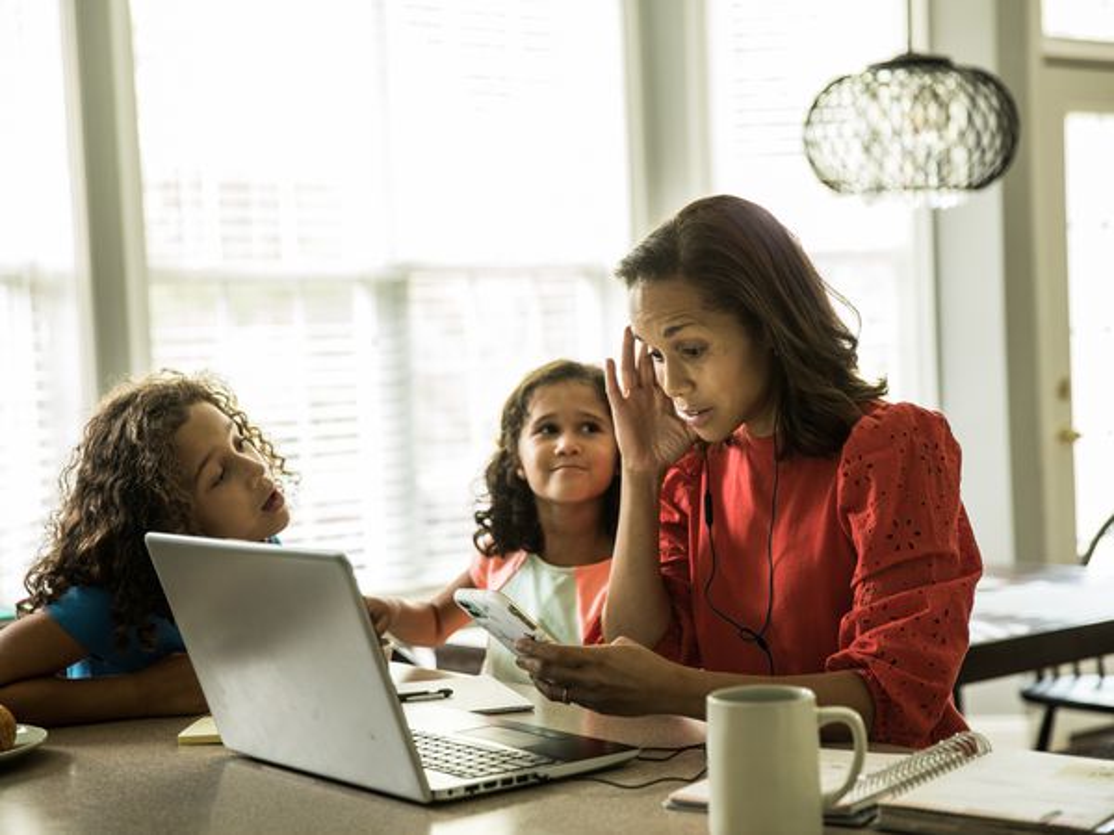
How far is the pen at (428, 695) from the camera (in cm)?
202.3
